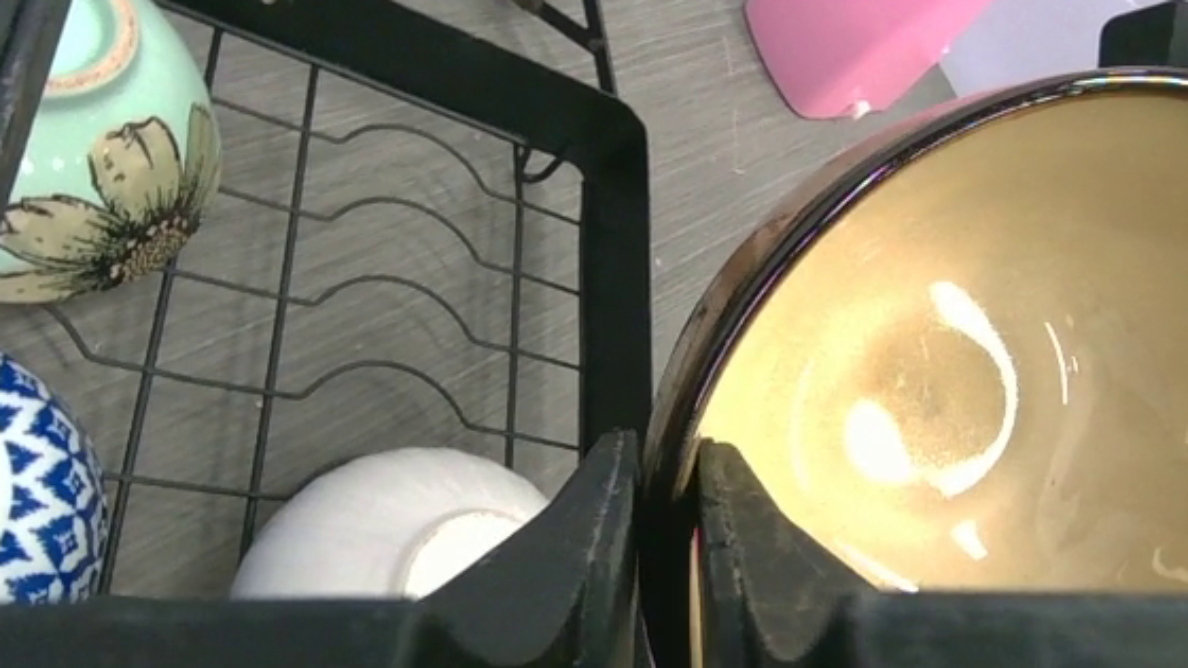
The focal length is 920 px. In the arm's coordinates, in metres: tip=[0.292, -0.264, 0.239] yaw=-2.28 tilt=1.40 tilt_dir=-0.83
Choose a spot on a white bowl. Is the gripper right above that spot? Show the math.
White bowl: pixel (402, 516)
Spot straight below the gripper: (661, 456)
Error right in the image ≈ 0.008 m (measured parallel to the ground, though from here the point appears left of the landing spot)
Error up in the image ≈ 0.028 m (measured parallel to the ground, though from here the point appears below the landing spot)
Image right, in the arm's axes = (cos(yaw), sin(yaw)) = (cos(-2.28), sin(-2.28)) = (-0.651, -0.759)
Image up, in the arm's axes = (-sin(yaw), cos(yaw)) = (0.759, -0.651)
Move = error right × image right + error up × image up = 0.008 × (-0.651, -0.759) + 0.028 × (0.759, -0.651) = (0.016, -0.024) m
Target = tip + move = (0.292, -0.264) + (0.016, -0.024) = (0.308, -0.288) m
Length of the move = √(0.016² + (-0.024)²) = 0.029 m
Lined up (within 0.02 m)? 0.029 ≥ 0.02, so no
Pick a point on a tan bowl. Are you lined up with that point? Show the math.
Tan bowl: pixel (1066, 340)
Spot straight below the gripper: (661, 456)
Error right in the image ≈ 0.060 m
Error up in the image ≈ 0.022 m
Image right, in the arm's axes = (cos(yaw), sin(yaw)) = (cos(-2.28), sin(-2.28)) = (-0.651, -0.759)
Image up, in the arm's axes = (-sin(yaw), cos(yaw)) = (0.759, -0.651)
Move = error right × image right + error up × image up = 0.060 × (-0.651, -0.759) + 0.022 × (0.759, -0.651) = (-0.022, -0.060) m
Target = tip + move = (0.292, -0.264) + (-0.022, -0.060) = (0.270, -0.324) m
Length of the move = √((-0.022)² + (-0.060)²) = 0.064 m
Lined up (within 0.02 m)? 0.064 ≥ 0.02, so no
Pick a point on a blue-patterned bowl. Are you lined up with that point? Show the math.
Blue-patterned bowl: pixel (3, 543)
Spot straight below the gripper: (661, 456)
Error right in the image ≈ -0.086 m
Error up in the image ≈ 0.007 m (measured parallel to the ground, though from here the point appears below the landing spot)
Image right, in the arm's axes = (cos(yaw), sin(yaw)) = (cos(-2.28), sin(-2.28)) = (-0.651, -0.759)
Image up, in the arm's axes = (-sin(yaw), cos(yaw)) = (0.759, -0.651)
Move = error right × image right + error up × image up = -0.086 × (-0.651, -0.759) + 0.007 × (0.759, -0.651) = (0.061, 0.061) m
Target = tip + move = (0.292, -0.264) + (0.061, 0.061) = (0.353, -0.203) m
Length of the move = √(0.061² + 0.061²) = 0.086 m
Lined up (within 0.02 m)? 0.086 ≥ 0.02, so no
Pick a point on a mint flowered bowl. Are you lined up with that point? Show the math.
Mint flowered bowl: pixel (115, 187)
Spot straight below the gripper: (661, 456)
Error right in the image ≈ -0.089 m
Error up in the image ≈ 0.112 m
Image right, in the arm's axes = (cos(yaw), sin(yaw)) = (cos(-2.28), sin(-2.28)) = (-0.651, -0.759)
Image up, in the arm's axes = (-sin(yaw), cos(yaw)) = (0.759, -0.651)
Move = error right × image right + error up × image up = -0.089 × (-0.651, -0.759) + 0.112 × (0.759, -0.651) = (0.143, -0.005) m
Target = tip + move = (0.292, -0.264) + (0.143, -0.005) = (0.435, -0.269) m
Length of the move = √(0.143² + (-0.005)²) = 0.143 m
Lined up (within 0.02 m)? 0.143 ≥ 0.02, so no
